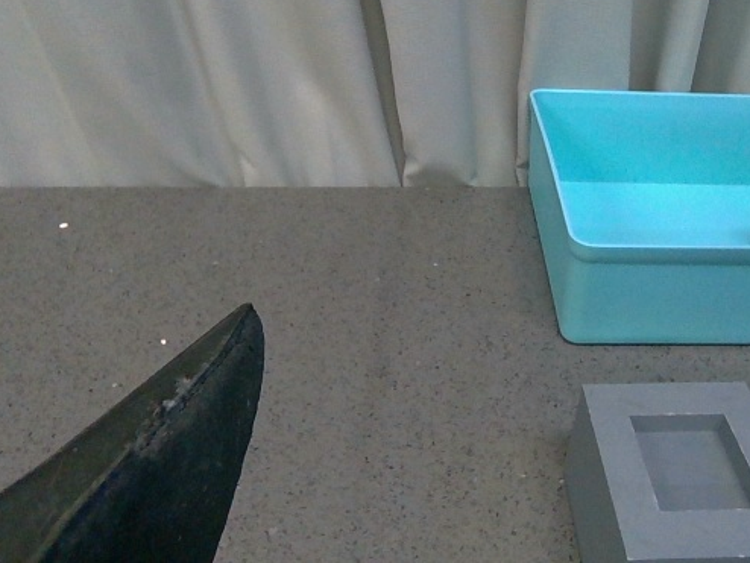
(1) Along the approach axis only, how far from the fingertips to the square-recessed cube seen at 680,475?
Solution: 4.3 in.
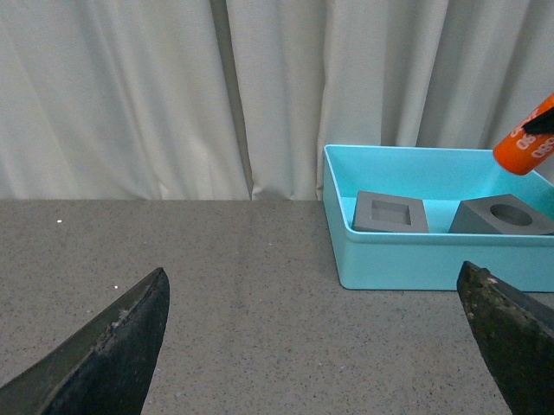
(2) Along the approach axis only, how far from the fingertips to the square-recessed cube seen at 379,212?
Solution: 13.1 in.
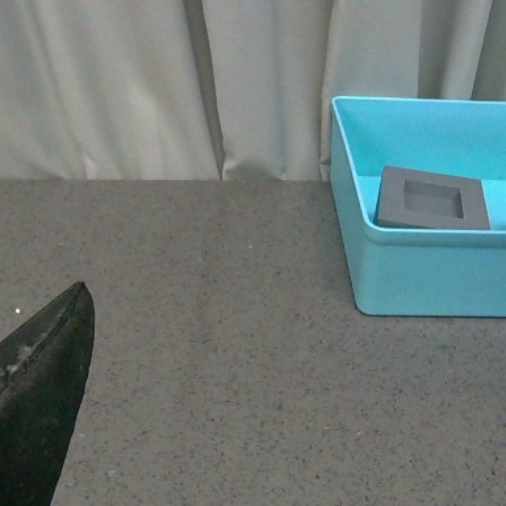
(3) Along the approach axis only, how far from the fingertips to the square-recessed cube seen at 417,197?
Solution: 13.0 in.
